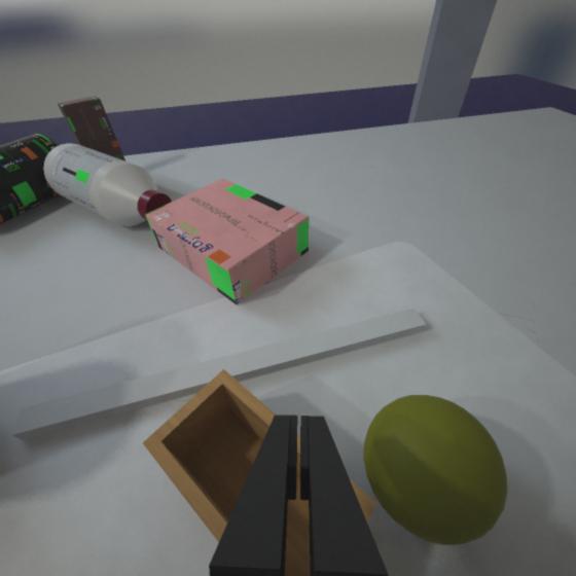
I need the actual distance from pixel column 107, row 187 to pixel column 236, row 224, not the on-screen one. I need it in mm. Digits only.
135
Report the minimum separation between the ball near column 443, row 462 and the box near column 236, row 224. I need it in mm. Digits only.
132
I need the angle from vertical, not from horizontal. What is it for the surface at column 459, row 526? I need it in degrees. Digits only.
29
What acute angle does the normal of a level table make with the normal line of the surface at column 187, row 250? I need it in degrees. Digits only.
89
